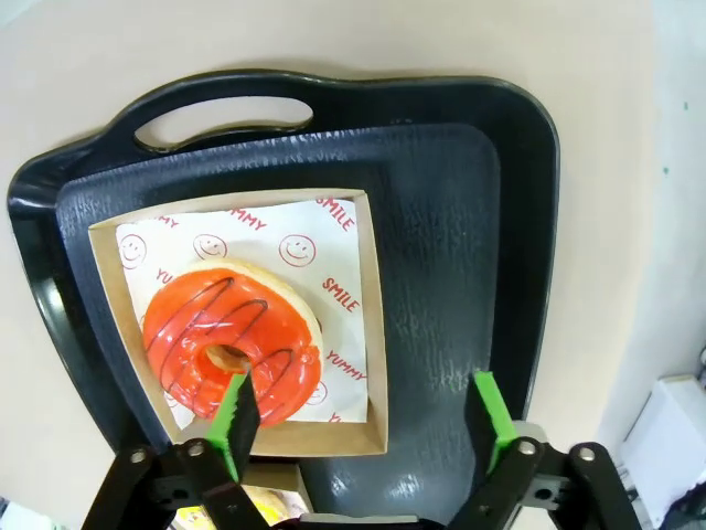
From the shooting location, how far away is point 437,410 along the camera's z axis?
0.237 meters

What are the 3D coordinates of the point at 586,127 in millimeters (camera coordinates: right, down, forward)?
(114, -72, 165)

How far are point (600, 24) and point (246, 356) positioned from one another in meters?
0.240

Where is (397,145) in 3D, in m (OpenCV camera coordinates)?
(0.019, -0.057, 0.172)

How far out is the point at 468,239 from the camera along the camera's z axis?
0.619 ft

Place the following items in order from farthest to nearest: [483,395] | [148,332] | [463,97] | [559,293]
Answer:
[559,293], [148,332], [463,97], [483,395]

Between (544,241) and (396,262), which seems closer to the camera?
(544,241)

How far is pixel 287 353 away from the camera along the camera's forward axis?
0.600 feet

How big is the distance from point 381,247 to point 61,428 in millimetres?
347

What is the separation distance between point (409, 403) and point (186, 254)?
0.155 metres

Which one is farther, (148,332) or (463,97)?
(148,332)

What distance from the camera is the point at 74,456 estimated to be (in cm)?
30.7

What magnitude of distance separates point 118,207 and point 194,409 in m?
0.115

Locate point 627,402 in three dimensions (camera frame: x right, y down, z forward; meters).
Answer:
(1.211, 0.571, 1.422)

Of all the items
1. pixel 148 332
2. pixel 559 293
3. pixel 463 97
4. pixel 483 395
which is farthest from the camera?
pixel 559 293

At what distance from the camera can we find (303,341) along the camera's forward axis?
0.600 feet

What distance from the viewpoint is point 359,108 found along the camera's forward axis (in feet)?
0.508

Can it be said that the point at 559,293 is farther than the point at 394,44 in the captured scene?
Yes

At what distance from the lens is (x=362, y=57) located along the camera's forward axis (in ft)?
0.519

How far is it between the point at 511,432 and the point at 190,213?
168 mm

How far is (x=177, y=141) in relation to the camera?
17.1cm

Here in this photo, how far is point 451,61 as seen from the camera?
0.157 m

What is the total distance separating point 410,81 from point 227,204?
0.331ft
